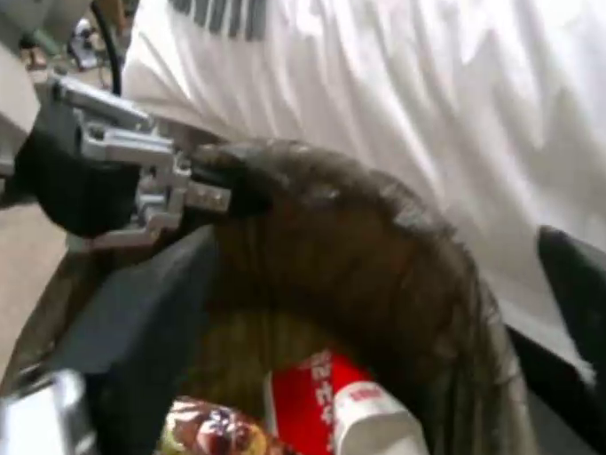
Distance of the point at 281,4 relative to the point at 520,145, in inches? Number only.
13.3
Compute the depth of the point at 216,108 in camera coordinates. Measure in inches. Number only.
30.4
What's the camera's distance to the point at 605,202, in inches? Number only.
12.1
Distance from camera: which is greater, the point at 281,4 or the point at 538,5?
point at 281,4
